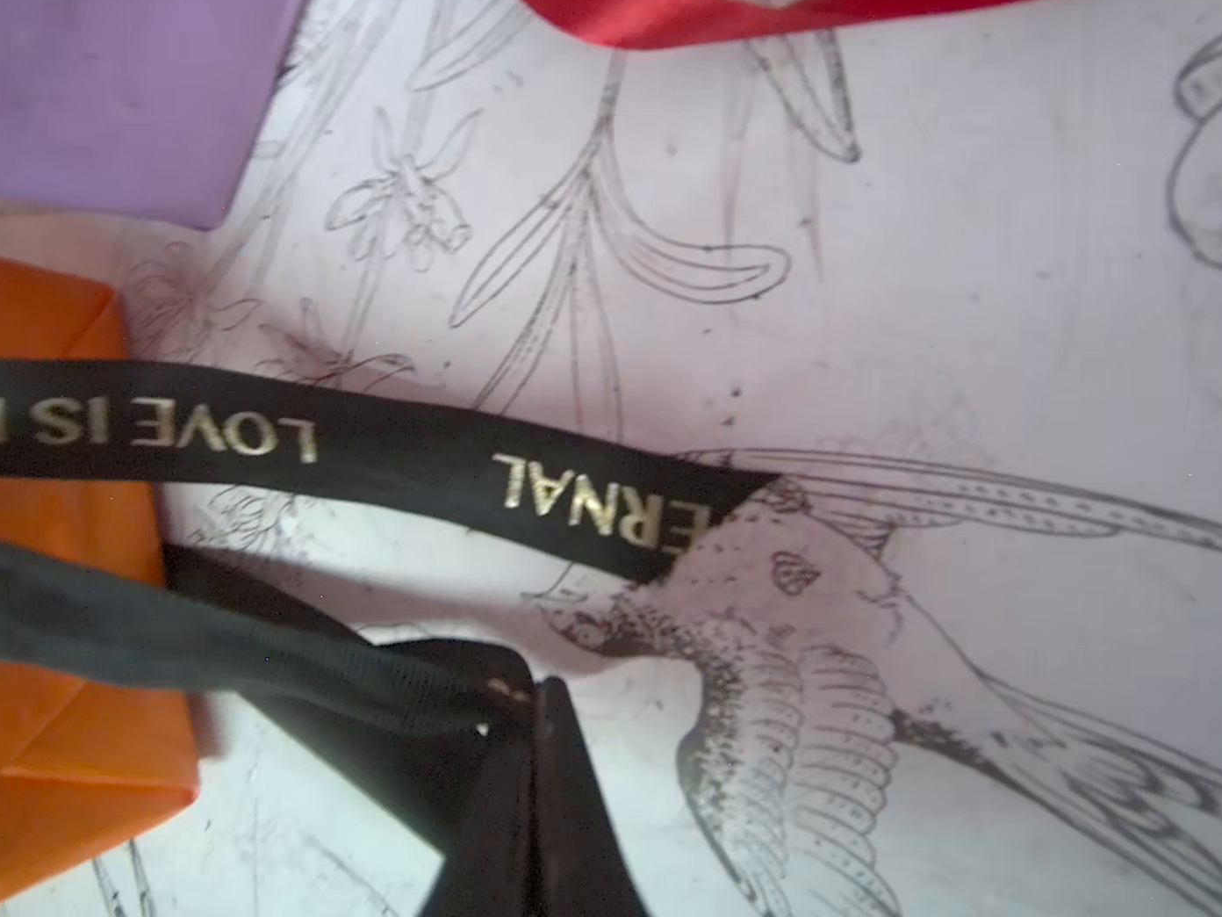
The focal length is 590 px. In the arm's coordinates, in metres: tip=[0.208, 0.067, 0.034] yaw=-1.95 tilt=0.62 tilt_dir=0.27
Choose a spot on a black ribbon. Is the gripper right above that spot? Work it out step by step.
Black ribbon: pixel (247, 427)
Going straight down, the gripper lands at: (589, 646)
Gap right in the image ≈ -0.074 m
Gap up in the image ≈ 0.040 m
Image right, in the arm's axes = (cos(yaw), sin(yaw)) = (cos(-1.95), sin(-1.95)) = (-0.370, -0.929)
Image up, in the arm's axes = (-sin(yaw), cos(yaw)) = (0.929, -0.370)
Move = gap right × image right + gap up × image up = -0.074 × (-0.370, -0.929) + 0.040 × (0.929, -0.370) = (0.065, 0.054) m
New position = tip + move = (0.208, 0.067) + (0.065, 0.054) = (0.273, 0.121) m
Length of the move = √(0.065² + 0.054²) = 0.085 m
Lined up (within 0.02 m)? 0.085 ≥ 0.02, so no
